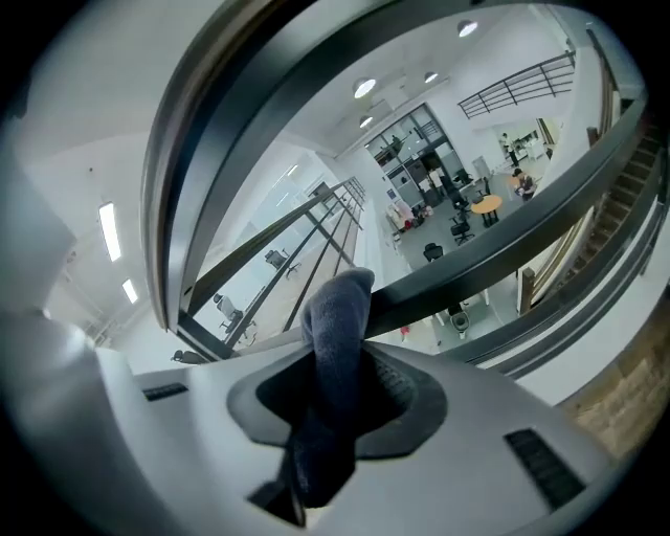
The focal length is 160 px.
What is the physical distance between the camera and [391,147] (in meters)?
6.30

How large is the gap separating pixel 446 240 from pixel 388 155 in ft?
15.70

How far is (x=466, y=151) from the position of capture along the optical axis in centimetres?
510.8

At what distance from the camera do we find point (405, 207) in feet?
23.72

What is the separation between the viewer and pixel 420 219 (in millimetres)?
7233

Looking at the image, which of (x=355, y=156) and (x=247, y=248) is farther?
(x=355, y=156)

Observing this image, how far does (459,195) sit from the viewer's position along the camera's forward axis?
5.10 metres

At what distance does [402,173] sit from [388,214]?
7.042ft

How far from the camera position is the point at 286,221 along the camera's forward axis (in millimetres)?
1133

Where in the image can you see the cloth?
[335,335]

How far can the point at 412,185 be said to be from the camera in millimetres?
6955

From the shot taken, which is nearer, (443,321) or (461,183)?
(443,321)

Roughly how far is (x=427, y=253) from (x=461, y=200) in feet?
11.02

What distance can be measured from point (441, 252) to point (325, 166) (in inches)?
160.35

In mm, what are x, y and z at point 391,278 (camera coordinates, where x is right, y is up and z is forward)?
(628, -180, 1707)

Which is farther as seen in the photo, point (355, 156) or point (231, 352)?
point (355, 156)

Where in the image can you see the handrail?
(181, 160)

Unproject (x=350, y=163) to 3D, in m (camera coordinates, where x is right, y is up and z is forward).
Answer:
(0.732, 4.713, 6.802)

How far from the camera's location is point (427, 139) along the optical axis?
18.722ft
